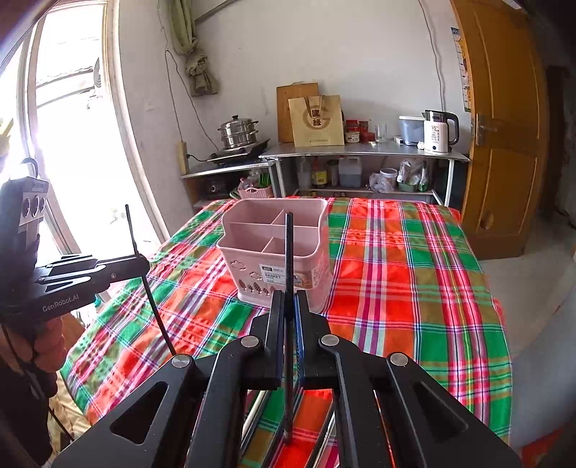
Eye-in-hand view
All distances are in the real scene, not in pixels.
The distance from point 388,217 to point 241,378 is 52 centimeters.
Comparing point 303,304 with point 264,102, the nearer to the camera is point 303,304.
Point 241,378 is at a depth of 6 centimeters.
